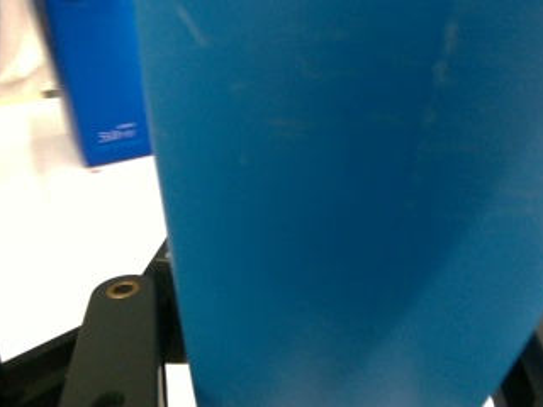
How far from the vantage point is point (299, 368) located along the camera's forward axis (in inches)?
2.53

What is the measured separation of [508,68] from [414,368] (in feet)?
0.16

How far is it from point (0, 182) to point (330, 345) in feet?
1.26

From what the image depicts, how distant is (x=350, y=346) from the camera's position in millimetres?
61

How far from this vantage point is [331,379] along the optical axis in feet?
0.21

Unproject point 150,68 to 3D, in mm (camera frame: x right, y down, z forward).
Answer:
(-15, -16, 44)

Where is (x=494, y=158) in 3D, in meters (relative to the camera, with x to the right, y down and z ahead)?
(0.027, -0.005, 0.044)

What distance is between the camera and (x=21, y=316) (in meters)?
0.23

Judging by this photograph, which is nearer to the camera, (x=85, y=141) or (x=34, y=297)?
(x=34, y=297)

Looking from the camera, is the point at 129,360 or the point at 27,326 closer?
the point at 129,360

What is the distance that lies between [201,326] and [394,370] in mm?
34

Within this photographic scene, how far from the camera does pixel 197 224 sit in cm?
5.3

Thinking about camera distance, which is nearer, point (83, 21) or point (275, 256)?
point (275, 256)

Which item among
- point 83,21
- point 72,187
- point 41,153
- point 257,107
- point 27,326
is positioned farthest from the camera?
point 41,153

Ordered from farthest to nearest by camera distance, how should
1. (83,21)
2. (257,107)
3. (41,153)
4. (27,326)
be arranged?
(41,153) > (83,21) > (27,326) > (257,107)

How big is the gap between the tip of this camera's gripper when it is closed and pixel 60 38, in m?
0.30

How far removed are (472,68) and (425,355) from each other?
0.05m

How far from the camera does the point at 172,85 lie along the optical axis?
0.145ft

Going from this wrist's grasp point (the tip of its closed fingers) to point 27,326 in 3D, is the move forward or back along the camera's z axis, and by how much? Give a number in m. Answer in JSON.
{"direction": "forward", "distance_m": 0.108}

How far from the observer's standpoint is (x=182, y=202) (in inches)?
2.04

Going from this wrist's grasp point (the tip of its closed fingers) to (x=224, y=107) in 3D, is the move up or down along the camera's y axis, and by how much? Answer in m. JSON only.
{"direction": "up", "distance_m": 0.018}

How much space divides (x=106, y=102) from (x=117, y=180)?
0.242 feet

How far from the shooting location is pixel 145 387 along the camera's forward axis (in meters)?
0.06

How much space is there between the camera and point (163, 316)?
0.08 m

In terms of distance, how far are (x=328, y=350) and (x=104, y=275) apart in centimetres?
23.4

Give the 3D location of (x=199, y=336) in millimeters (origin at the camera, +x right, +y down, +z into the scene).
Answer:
(-13, 23, 65)

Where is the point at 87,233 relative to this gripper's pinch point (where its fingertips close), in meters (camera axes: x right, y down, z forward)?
(-0.155, 0.017, 0.179)
